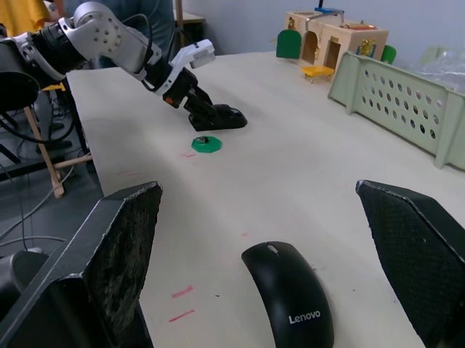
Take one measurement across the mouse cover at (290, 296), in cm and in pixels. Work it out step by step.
Physical span ≈ 5.3 cm
Opposite edges: (265, 307), (321, 285)
Span in the image = √((321 - 265)² + (307 - 285)²) = 60 px
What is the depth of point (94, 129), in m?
0.488
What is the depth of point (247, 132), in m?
0.489
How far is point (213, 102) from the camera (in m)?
0.586
